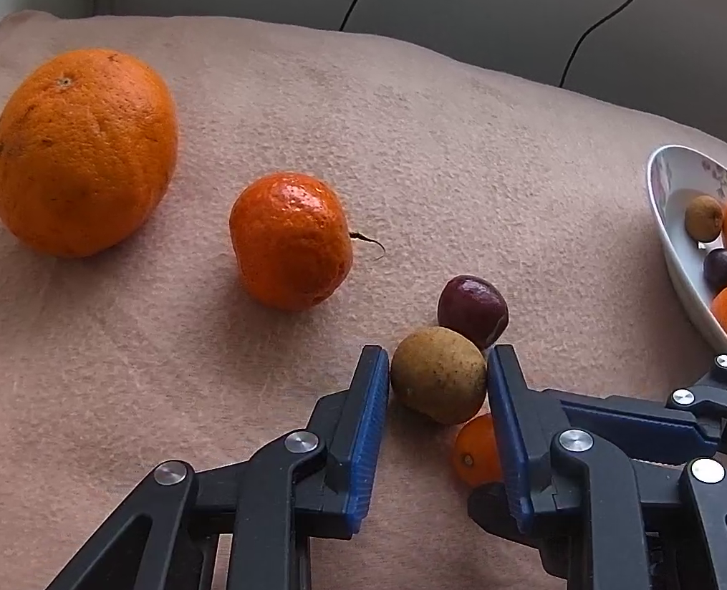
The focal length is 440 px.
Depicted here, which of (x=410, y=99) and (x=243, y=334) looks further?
(x=410, y=99)

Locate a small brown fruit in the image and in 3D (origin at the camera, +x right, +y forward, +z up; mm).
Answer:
(439,375), at (20, 114, -22)

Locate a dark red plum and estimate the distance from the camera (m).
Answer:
(472,309), 0.133 m

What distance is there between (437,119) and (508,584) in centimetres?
20.3

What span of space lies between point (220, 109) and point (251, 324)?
4.15 inches

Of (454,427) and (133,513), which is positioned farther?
(454,427)

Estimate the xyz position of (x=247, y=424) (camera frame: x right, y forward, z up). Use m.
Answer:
(-0.033, 0.117, -0.036)

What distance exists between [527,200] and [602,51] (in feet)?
1.081

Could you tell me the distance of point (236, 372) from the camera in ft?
0.410

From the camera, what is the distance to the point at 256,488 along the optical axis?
0.236 feet

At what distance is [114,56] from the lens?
0.371ft

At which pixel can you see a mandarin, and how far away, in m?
(291, 251), 0.117 m

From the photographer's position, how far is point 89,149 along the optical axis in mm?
101

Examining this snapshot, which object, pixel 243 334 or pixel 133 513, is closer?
pixel 133 513

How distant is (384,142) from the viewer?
187 mm

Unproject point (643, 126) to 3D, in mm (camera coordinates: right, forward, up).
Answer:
(215, 272, 129)

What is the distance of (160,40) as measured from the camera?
0.199m

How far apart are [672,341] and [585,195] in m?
0.089

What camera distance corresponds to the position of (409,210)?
0.169 meters

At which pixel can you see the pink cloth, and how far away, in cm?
(374,127), 19.1 cm

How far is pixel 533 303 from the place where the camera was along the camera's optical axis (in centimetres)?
16.0
